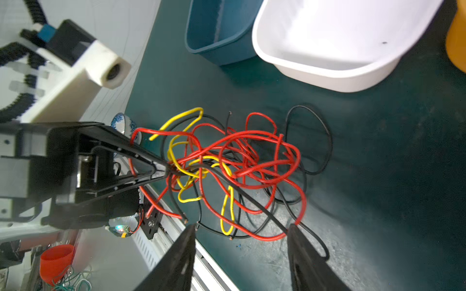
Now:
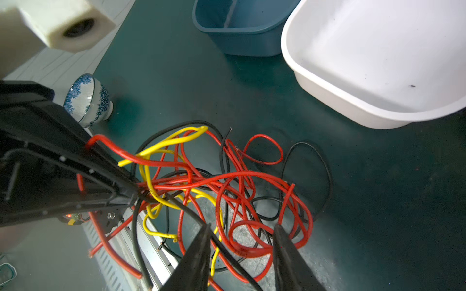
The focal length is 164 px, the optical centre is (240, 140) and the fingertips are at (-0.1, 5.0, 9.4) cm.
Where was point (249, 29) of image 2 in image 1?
[228, 39]
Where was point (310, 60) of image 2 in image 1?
[288, 50]
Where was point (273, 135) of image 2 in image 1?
[267, 113]
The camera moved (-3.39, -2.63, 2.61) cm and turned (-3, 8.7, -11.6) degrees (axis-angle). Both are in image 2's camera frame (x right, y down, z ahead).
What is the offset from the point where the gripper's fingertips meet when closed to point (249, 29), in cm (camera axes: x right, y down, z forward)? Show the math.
In image 1: (228, 39)
Lens distortion: small, but non-square pixels can throw off triangulation
Estimated depth ≈ 19.6 cm
Right of the camera ≈ 1.0 cm
Down from the camera ≈ -12.5 cm
Offset = (right, down, depth) − fingertips = (1.0, -12.5, 19.6) − (-0.1, 5.0, 9.4) = (1.1, -17.5, 10.2) cm
Between the fingers? no
